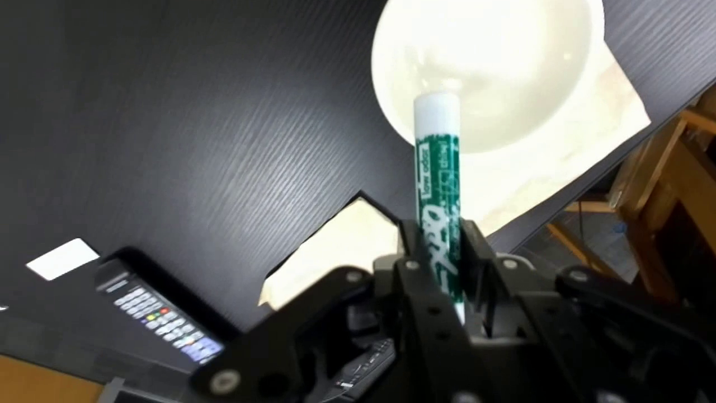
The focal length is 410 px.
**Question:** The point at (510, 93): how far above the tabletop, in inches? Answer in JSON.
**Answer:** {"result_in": 0.6}

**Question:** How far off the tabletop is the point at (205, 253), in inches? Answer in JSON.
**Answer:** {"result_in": 0.0}

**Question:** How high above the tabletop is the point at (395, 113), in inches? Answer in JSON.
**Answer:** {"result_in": 2.1}

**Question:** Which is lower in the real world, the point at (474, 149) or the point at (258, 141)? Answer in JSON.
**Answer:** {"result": "point at (258, 141)"}

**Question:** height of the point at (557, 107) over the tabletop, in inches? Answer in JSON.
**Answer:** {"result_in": 1.6}

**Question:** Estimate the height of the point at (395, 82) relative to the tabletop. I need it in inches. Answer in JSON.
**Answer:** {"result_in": 1.4}

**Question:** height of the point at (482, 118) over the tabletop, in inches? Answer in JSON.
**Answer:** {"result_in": 0.9}

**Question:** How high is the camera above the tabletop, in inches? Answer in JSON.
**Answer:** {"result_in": 11.6}

